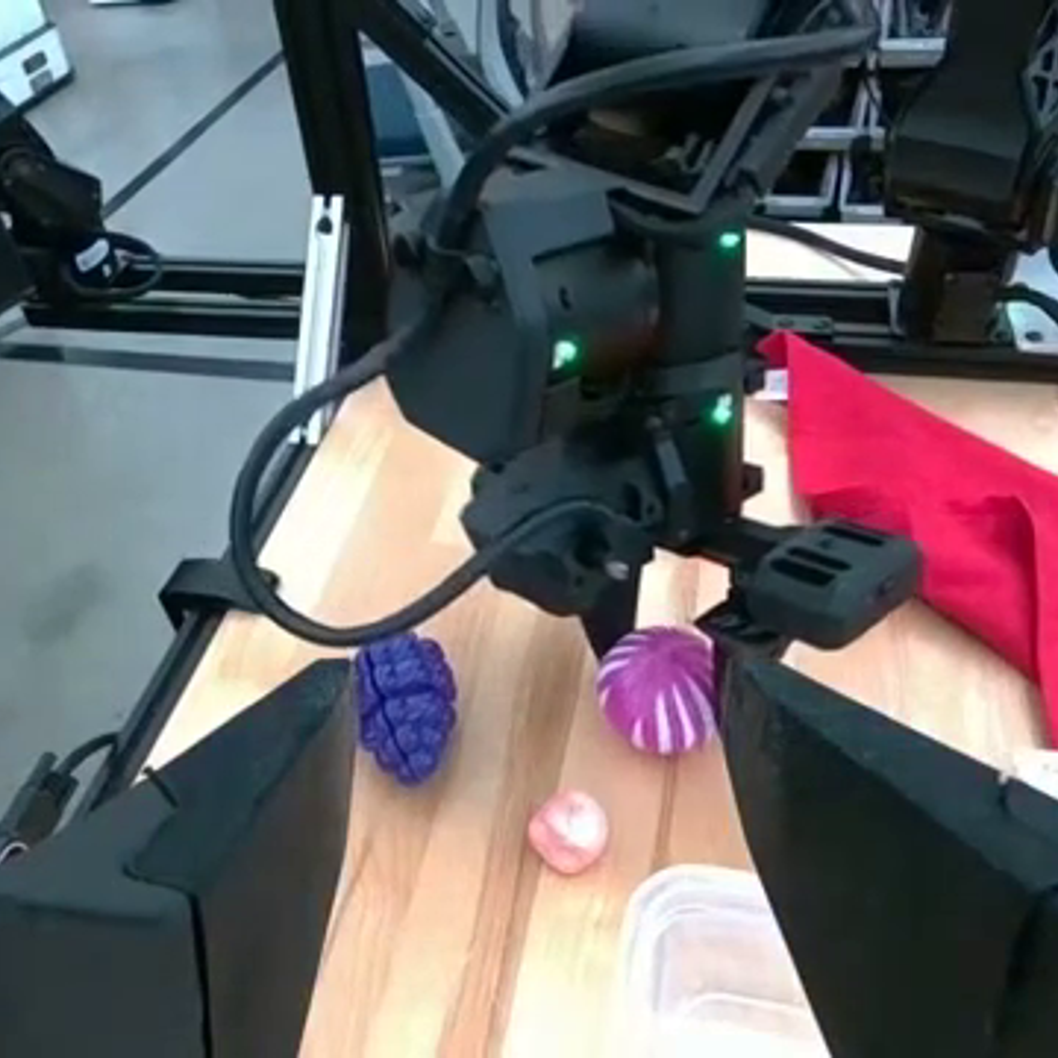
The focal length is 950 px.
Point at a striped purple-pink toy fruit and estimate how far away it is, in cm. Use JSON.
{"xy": [659, 665], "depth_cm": 38.5}
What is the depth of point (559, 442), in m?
0.342
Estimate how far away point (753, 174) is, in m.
0.268
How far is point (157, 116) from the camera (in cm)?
335.1
